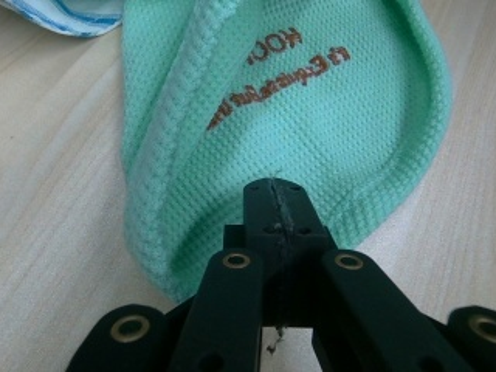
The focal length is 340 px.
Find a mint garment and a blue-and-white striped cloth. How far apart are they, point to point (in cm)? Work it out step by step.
Mint garment: pixel (290, 90), depth ≈ 13.1 cm
Blue-and-white striped cloth: pixel (82, 19), depth ≈ 12.5 cm
Offset in the image plane ≈ 8.3 cm
Depth offset = 13.1 - 12.5 = 0.6 cm
Total distance = sqrt(offset in the image plane^2 + depth offset^2) = sqrt(8.3^2 + 0.6^2) = 8.3 cm
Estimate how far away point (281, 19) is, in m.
0.141
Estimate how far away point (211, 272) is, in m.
0.066
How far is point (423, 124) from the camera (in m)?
0.134
